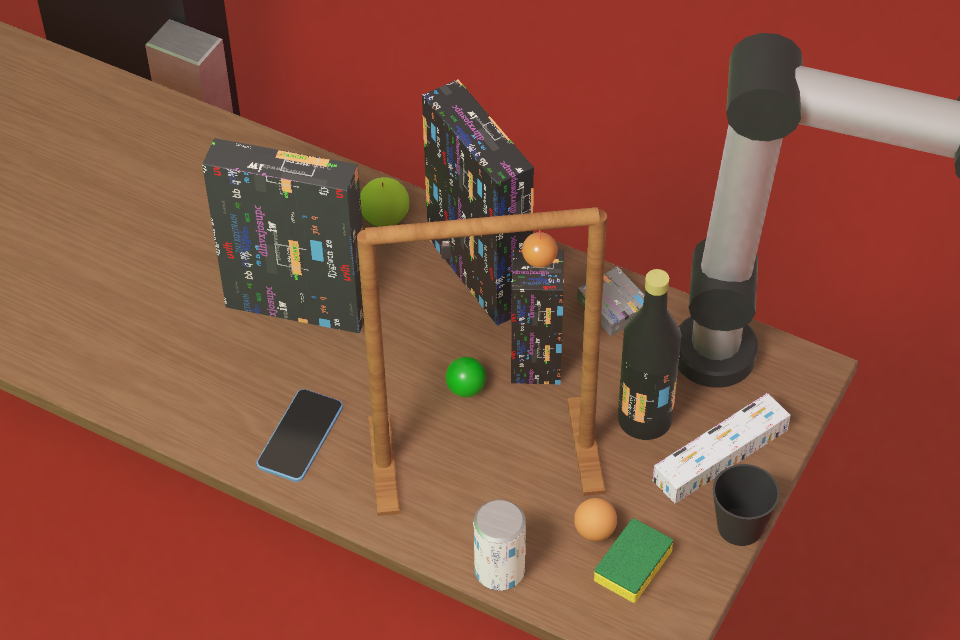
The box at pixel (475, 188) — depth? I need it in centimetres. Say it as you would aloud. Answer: two hundred eighty-one centimetres
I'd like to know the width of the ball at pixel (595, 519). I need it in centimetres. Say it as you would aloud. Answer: five centimetres
